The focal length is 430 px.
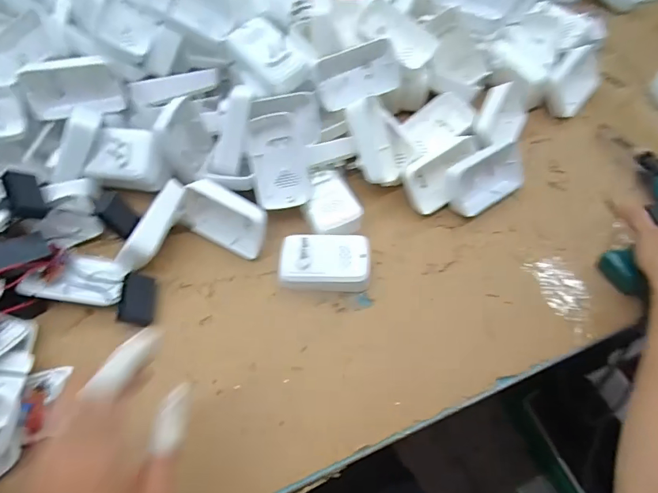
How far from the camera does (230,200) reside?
0.44 m

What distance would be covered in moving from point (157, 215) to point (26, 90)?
202mm

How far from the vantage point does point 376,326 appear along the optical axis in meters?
0.43

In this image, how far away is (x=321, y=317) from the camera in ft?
1.41

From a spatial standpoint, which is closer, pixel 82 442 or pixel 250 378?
pixel 82 442

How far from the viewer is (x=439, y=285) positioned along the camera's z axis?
0.45 m

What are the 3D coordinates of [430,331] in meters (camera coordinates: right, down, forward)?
(0.101, 0.085, 0.427)

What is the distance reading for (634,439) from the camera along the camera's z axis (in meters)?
0.35

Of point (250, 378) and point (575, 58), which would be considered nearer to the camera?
point (250, 378)

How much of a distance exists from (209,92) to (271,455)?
1.323ft

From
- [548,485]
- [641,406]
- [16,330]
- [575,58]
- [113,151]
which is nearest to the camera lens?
[641,406]

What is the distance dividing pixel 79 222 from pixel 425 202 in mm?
384

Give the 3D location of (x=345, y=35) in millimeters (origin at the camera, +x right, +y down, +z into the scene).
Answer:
(20, -262, 532)

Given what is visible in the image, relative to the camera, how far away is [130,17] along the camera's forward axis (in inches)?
19.21

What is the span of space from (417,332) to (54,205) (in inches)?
15.19

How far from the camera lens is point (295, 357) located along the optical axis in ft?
1.34

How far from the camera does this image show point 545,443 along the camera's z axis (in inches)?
38.42

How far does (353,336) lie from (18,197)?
34.8 cm

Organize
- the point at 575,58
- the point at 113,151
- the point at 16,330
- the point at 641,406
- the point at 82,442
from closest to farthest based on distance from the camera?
1. the point at 82,442
2. the point at 641,406
3. the point at 16,330
4. the point at 113,151
5. the point at 575,58

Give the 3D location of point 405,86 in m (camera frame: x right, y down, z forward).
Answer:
(0.095, -0.199, 0.531)

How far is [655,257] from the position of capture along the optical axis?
372mm

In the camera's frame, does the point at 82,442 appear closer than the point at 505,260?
Yes

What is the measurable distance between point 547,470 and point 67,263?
1081 mm
